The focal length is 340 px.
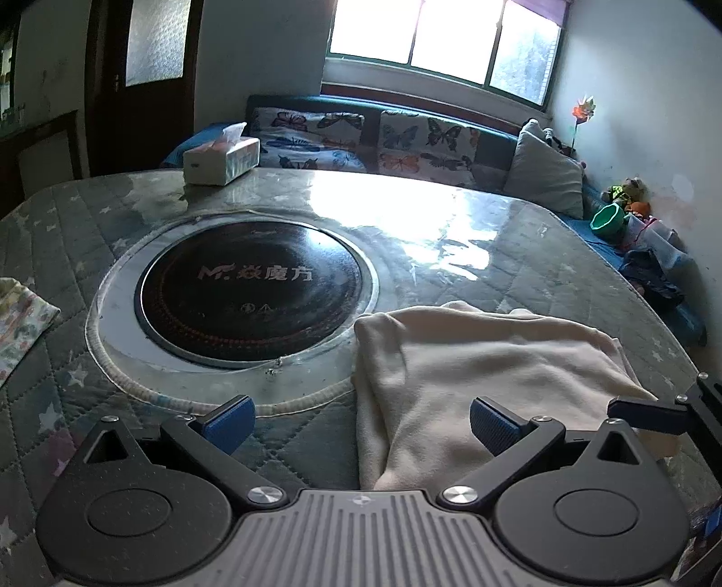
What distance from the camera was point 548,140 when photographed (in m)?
1.850

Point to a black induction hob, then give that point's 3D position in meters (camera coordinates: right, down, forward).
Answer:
[253, 298], at (-0.097, -0.017, 0.286)

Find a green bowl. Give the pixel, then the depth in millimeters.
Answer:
(607, 219), 1639 millimeters

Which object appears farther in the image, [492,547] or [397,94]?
[397,94]

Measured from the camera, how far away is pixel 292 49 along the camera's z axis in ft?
4.717

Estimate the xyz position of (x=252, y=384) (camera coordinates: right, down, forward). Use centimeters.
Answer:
(-7.4, 4.5, 21.6)

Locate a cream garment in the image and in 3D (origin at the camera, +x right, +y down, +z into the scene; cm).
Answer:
(488,361), at (8.9, 3.1, 23.0)

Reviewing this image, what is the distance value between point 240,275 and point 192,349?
0.333ft

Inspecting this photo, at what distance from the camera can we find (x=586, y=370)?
0.237 meters

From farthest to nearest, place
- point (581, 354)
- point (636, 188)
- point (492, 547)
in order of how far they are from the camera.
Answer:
point (636, 188) > point (581, 354) > point (492, 547)

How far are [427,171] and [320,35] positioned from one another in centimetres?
105.1

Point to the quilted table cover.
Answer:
[54,226]

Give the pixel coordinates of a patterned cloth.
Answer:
[18,316]

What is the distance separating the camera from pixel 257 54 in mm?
1417

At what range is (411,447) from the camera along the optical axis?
16.7 centimetres

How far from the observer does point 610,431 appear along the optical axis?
0.076 meters

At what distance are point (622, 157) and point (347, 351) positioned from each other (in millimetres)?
2605

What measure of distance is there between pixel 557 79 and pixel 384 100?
175.0 cm

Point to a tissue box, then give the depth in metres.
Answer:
(221, 158), 0.435 metres

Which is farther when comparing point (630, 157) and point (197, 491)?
point (630, 157)

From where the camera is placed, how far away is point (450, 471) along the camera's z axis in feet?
0.522

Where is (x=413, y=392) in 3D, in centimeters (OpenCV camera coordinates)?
(3.0, 4.4, 19.7)

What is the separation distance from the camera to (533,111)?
2.316m
